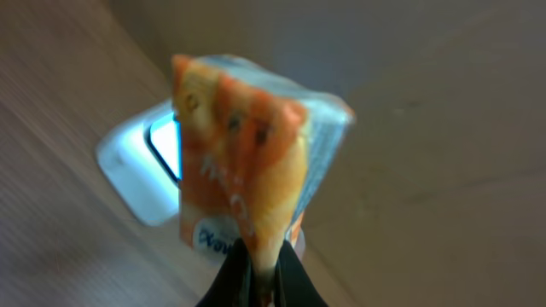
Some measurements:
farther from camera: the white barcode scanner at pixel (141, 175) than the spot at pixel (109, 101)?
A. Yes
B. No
B. No
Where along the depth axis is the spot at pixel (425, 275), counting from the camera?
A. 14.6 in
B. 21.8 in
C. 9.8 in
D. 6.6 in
A. 14.6 in
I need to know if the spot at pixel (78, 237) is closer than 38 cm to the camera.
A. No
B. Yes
B. Yes
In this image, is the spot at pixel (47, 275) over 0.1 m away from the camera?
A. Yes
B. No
A. Yes
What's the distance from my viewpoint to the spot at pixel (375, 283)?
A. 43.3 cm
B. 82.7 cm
A. 43.3 cm
